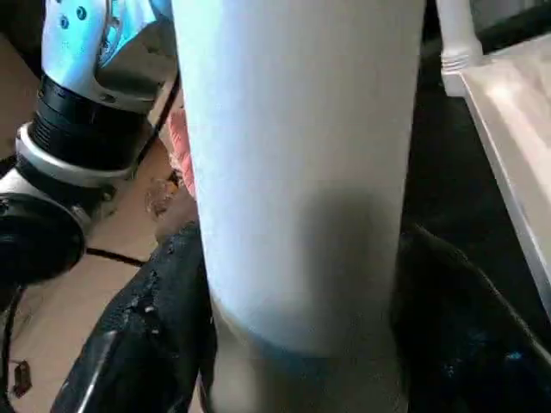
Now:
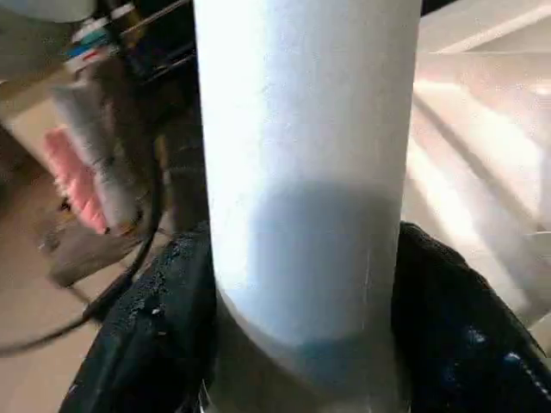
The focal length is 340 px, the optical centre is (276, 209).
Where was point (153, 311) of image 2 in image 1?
on the gripper
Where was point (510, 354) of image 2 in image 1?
on the gripper
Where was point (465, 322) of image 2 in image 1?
on the gripper
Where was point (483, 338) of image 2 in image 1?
on the gripper
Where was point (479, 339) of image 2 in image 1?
on the gripper
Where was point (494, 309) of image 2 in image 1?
on the gripper
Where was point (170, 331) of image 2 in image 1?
on the gripper
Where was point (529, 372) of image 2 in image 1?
on the gripper
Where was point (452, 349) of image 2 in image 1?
on the gripper
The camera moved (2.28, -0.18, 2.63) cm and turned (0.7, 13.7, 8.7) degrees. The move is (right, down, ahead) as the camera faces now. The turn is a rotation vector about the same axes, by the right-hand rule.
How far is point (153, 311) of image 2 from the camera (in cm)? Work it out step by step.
Same point in image 1: it moves with the camera, so can't triangulate
Depth by eye ≈ 6.3 cm
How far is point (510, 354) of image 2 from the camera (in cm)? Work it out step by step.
Same point in image 1: it moves with the camera, so can't triangulate
Depth by eye ≈ 5.5 cm
